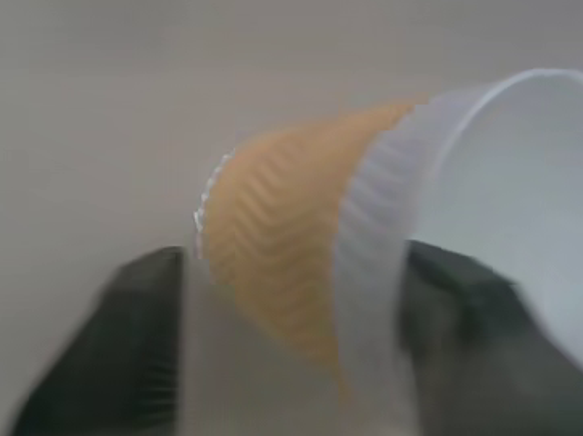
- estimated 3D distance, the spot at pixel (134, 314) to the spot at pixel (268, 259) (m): 0.045
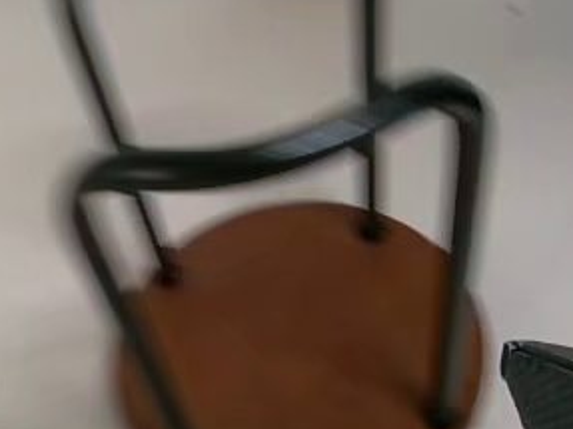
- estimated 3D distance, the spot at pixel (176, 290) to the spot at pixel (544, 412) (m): 0.131
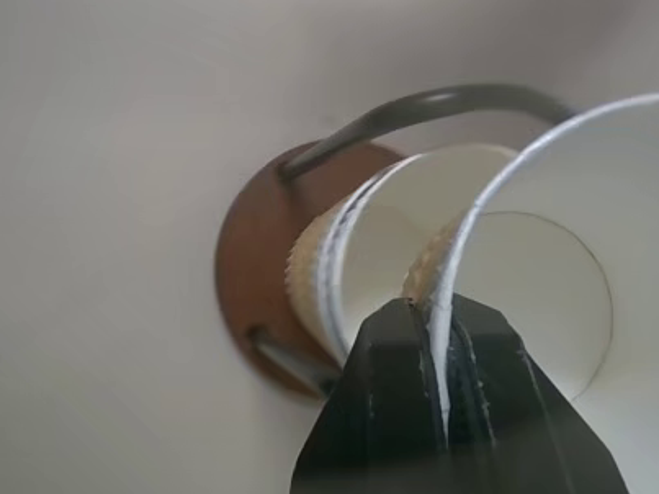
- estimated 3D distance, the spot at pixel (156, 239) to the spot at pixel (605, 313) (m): 0.168
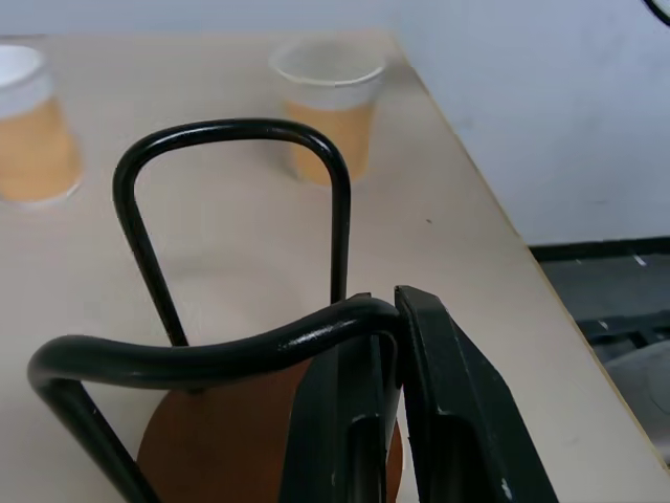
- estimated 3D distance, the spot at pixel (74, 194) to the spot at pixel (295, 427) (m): 0.280
